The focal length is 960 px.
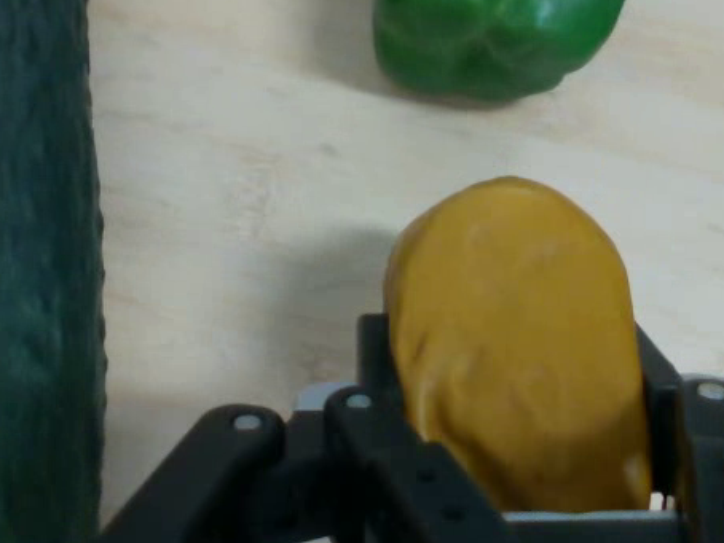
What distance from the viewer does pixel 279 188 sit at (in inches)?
10.10

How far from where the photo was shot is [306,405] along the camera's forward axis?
0.523 feet

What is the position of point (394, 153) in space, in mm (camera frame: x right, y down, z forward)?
(9, -33, 264)

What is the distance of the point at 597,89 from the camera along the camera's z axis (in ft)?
0.914

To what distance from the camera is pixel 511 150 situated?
27.0cm

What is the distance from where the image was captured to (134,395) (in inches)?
9.37

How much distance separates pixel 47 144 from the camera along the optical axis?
218 mm

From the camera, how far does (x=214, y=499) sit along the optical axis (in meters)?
0.122

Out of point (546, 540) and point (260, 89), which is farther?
point (260, 89)

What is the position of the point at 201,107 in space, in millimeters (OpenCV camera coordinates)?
(-43, -44, 259)

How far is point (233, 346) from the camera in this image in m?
0.245

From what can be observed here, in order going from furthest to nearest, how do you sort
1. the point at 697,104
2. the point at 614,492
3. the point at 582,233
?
the point at 697,104
the point at 582,233
the point at 614,492

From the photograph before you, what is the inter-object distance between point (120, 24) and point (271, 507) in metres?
0.166

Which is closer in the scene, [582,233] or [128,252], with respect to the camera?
[582,233]

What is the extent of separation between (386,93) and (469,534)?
18.2cm

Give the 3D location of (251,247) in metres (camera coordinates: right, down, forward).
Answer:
(-0.029, -0.006, 0.251)

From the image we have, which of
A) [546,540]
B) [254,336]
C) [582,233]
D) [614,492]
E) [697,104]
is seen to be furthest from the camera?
[697,104]

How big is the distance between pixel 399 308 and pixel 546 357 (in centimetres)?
2.7

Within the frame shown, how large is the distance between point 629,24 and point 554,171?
0.174 feet

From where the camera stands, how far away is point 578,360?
0.541 feet

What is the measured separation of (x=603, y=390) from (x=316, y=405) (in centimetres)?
4.8

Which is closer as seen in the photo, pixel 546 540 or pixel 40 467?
pixel 546 540

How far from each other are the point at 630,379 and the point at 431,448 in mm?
54
